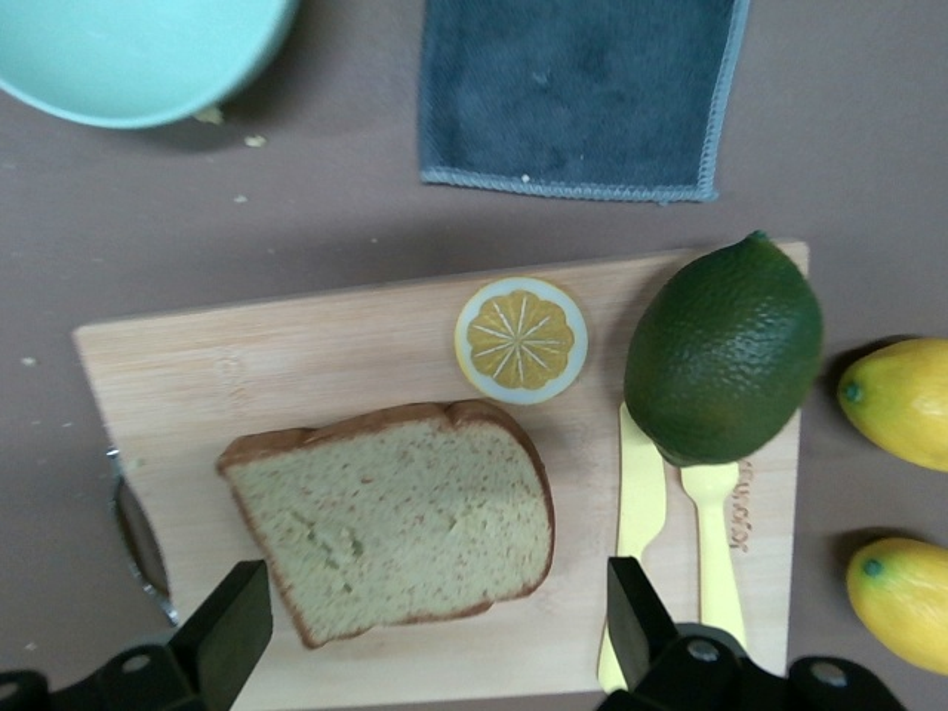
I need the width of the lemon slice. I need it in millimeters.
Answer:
58 mm.
